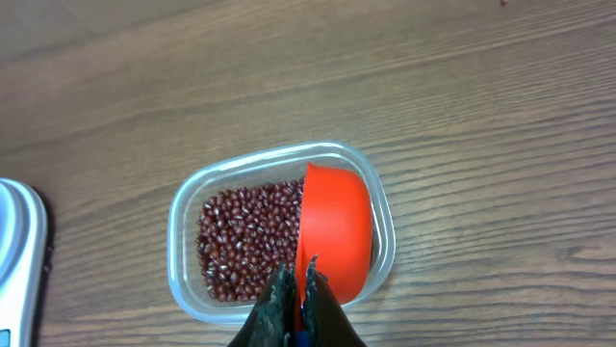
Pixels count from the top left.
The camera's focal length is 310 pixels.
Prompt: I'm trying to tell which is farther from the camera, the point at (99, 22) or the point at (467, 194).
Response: the point at (99, 22)

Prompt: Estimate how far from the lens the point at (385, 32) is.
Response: 34.9 cm

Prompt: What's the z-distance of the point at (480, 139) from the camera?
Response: 28.6 cm

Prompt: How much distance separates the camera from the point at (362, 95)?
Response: 32.6 cm

